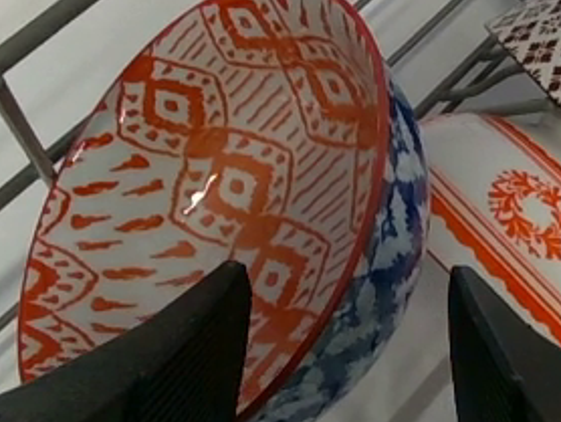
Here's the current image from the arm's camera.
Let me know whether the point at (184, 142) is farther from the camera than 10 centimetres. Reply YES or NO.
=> YES
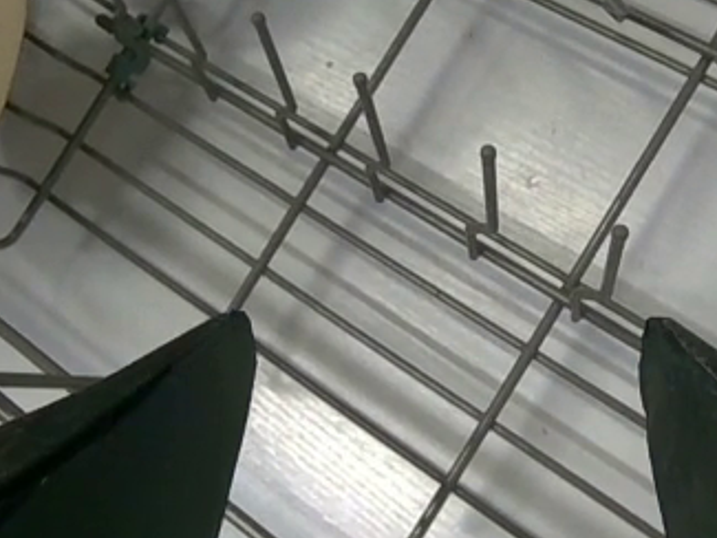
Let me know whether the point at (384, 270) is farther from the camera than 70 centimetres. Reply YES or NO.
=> NO
